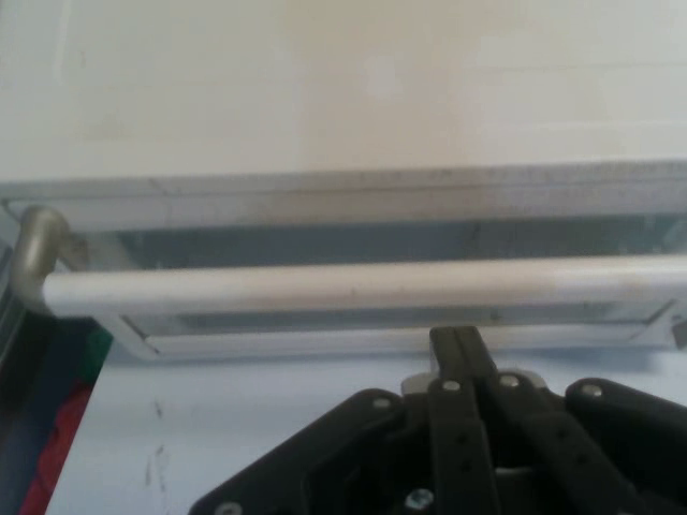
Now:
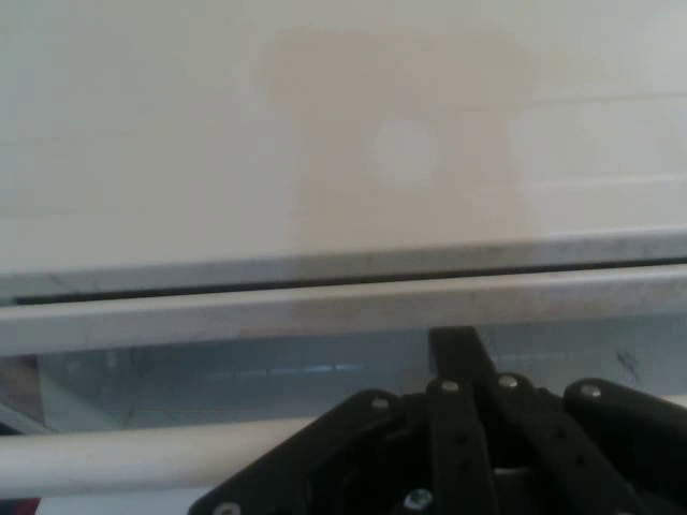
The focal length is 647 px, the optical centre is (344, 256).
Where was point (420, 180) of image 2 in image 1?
[399, 126]
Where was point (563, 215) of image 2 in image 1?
[493, 151]
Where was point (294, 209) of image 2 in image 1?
[313, 143]
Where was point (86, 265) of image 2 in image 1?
[174, 176]
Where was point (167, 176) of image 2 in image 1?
[226, 118]
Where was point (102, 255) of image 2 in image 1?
[185, 170]
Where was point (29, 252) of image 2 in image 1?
[136, 166]
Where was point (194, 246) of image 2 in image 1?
[246, 165]
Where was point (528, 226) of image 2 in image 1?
[469, 159]
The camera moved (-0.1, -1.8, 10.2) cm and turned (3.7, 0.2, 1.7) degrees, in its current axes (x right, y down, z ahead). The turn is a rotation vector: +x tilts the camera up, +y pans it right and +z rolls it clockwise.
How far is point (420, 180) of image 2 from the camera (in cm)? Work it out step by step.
Match in image 1: (399, 126)
Lens distortion: small
With the camera's turn undone = (399, 126) rotated by (-3.7, -0.2, -1.7) degrees = (393, 167)
Shift in x = 393 − 420 = -27 px
Pixels from centre = 393 − 344 = 49 px
Depth = (focal length × move right − pixels from centre × move ahead) / shift = (647 × (-0.1) − 49 × 10.2) / (-27) = (-64.7 − 499.8) / (-27) = -564.5 / (-27) = 20.9 cm
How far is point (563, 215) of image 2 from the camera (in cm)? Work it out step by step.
Match in image 1: (493, 151)
Lens distortion: small
With the camera's turn undone = (493, 151) rotated by (-3.7, -0.2, -1.7) degrees = (487, 189)
Shift in x = 487 − 563 = -76 px
Pixels from centre = 487 − 344 = 143 px
Depth = (focal length × move right − pixels from centre × move ahead) / shift = (647 × (-0.1) − 143 × 10.2) / (-76) = (-64.7 − 1458.6) / (-76) = -1523.3 / (-76) = 20.0 cm
